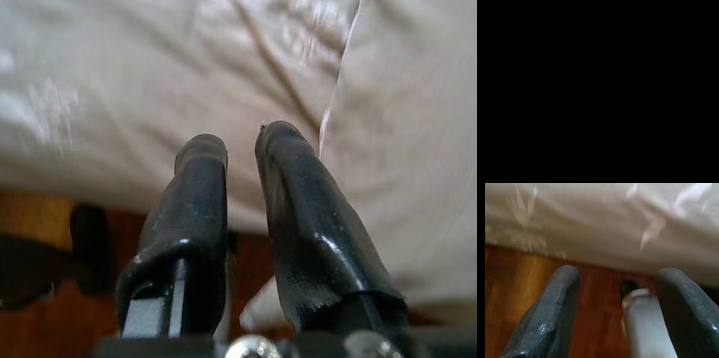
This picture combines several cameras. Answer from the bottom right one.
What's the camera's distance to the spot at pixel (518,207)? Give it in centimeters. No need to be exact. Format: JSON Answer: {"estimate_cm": 26}
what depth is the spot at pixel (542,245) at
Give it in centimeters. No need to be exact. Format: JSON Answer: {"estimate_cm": 31}
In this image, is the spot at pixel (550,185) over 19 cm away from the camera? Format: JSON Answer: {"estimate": true}
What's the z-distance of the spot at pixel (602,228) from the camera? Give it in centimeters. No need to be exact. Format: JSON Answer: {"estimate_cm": 25}
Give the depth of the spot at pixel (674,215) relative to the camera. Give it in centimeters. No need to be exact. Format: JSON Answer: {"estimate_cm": 23}
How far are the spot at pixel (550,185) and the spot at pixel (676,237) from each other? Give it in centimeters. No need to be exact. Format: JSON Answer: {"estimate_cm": 20}
